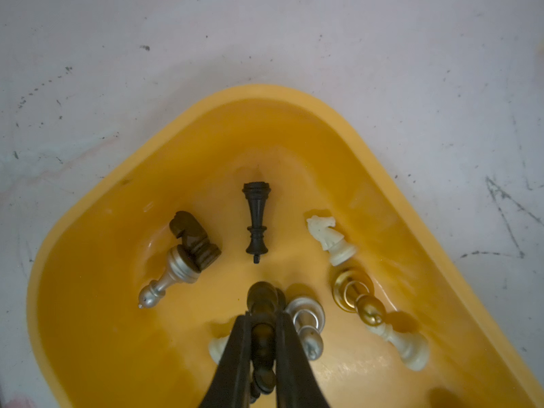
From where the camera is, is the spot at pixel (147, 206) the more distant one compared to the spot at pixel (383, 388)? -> No.
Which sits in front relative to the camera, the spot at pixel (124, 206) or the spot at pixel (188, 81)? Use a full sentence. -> Between the spot at pixel (188, 81) and the spot at pixel (124, 206), the nearer to the camera turns out to be the spot at pixel (124, 206).
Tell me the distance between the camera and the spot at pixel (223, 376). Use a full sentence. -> From the look of it, the spot at pixel (223, 376) is 6.4cm from the camera.
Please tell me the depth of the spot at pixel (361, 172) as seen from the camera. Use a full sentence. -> The camera's distance to the spot at pixel (361, 172) comes out to 9.2cm.
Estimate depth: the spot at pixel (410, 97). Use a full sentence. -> The camera's distance to the spot at pixel (410, 97) comes out to 15.0cm.
